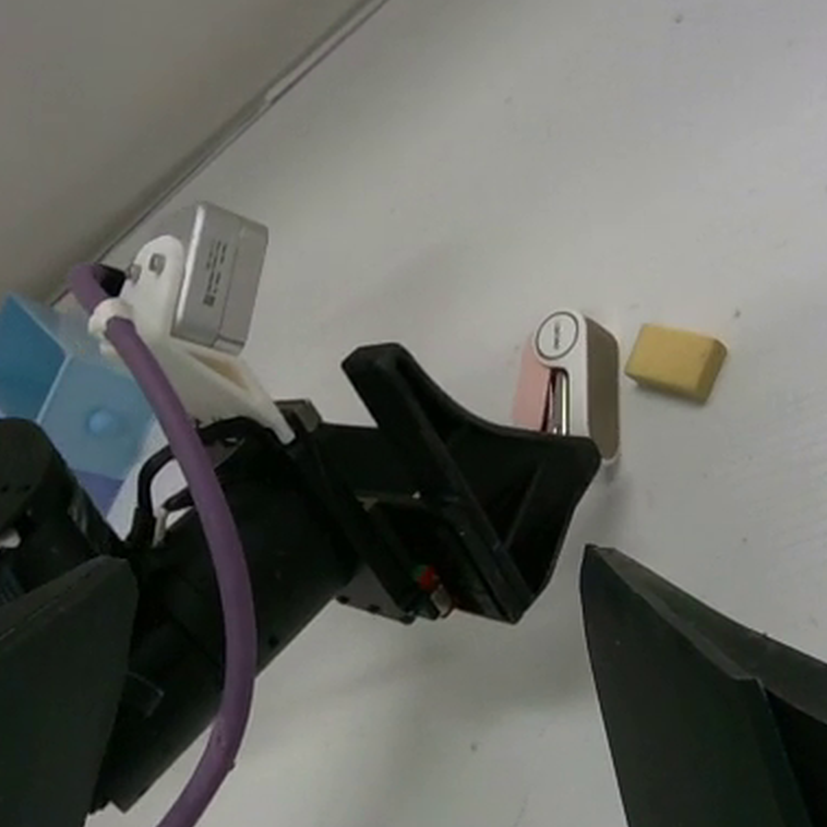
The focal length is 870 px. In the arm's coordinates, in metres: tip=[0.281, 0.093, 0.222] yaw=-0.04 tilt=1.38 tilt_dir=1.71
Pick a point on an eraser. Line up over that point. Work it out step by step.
Eraser: pixel (675, 361)
Going straight down, the gripper lands at: (790, 703)
Offset right in the image ≈ -0.010 m
Offset up in the image ≈ 0.126 m
Image right, in the arm's axes = (cos(yaw), sin(yaw)) = (cos(-0.04), sin(-0.04)) = (0.999, -0.040)
Image up, in the arm's axes = (-sin(yaw), cos(yaw)) = (0.040, 0.999)
Move = offset right * image right + offset up * image up = -0.010 * (0.999, -0.040) + 0.126 * (0.040, 0.999) = (-0.005, 0.126) m
Target = tip + move = (0.281, 0.093) + (-0.005, 0.126) = (0.276, 0.219) m
Distance to move = sqrt((-0.005)^2 + 0.126^2) = 0.126 m
Lined up to begin with (within 0.02 m)? 0.126 >= 0.02, so no
